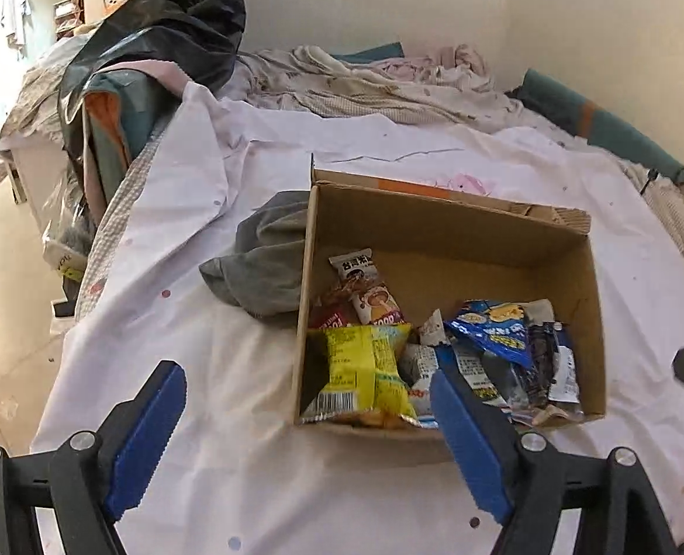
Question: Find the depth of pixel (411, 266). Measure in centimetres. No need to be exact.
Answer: 37 centimetres

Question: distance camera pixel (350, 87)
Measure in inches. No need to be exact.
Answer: 37 inches

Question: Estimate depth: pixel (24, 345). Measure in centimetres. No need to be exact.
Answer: 74 centimetres

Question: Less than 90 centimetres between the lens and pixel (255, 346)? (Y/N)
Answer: Y

